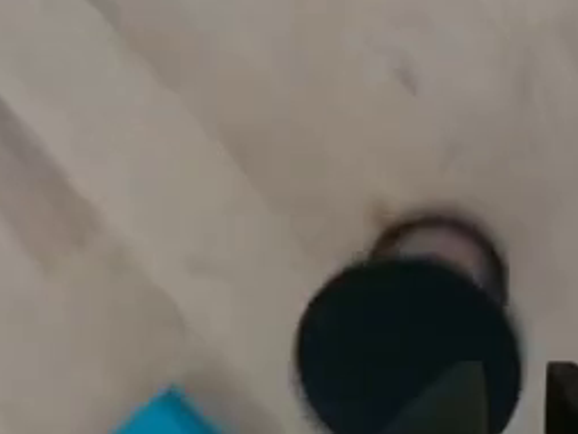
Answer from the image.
Q: What is the distance between the camera and pixel 215,26 (m)?
A: About 0.254 metres.
Q: Depth of pixel 247,391 from the viewer (m)?
A: About 0.263 metres.
Q: camera to pixel 156,332 distance pls
(Unit: m)
A: About 0.269 metres.
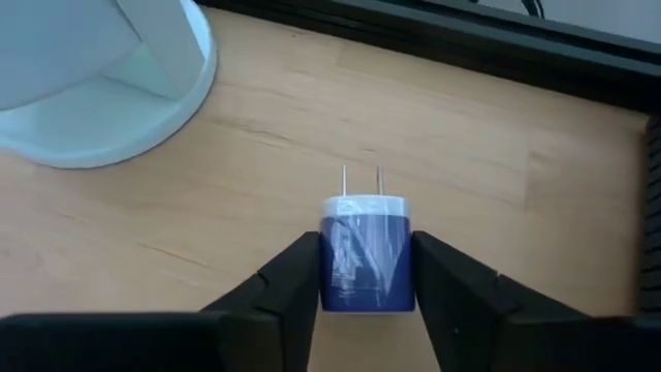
Q: What is the distance between the camera and pixel 384,152 (m)?
A: About 0.140 metres.
Q: Depth of pixel 444,185 from the viewer (m)?
A: About 0.136 metres.
Q: camera to pixel 631,195 distance pls
(Unit: m)
A: About 0.135 metres.
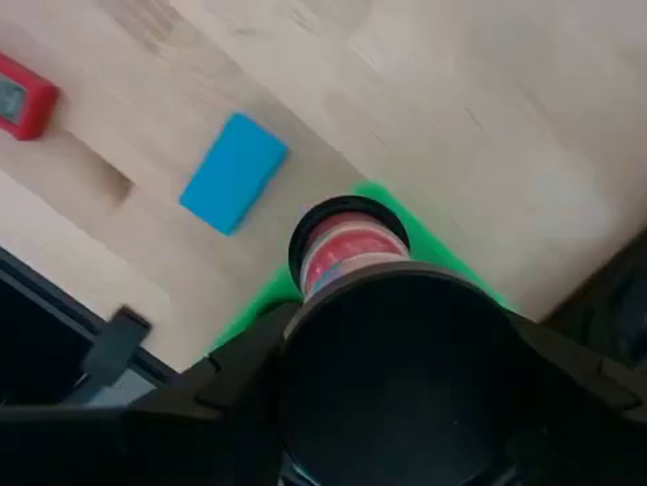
Q: What is the distance between the camera and pixel 394,188 (m)?
A: About 0.269 metres.
Q: Depth of pixel 155,150 from the viewer (m)?
A: About 0.270 metres.
Q: camera to pixel 197,272 distance pls
(Unit: m)
A: About 0.295 metres.
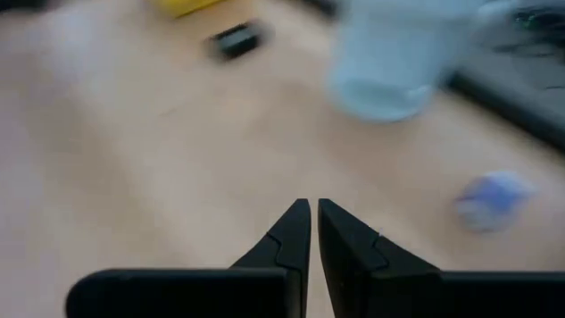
Q: What is the distance between the camera and pixel 296,183 (m)?
A: About 0.251 metres.
Q: Depth of pixel 427,26 from the viewer (m)?
A: About 0.204 metres.
Q: camera to pixel 107,141 distance pls
(Unit: m)
A: About 0.274 metres.
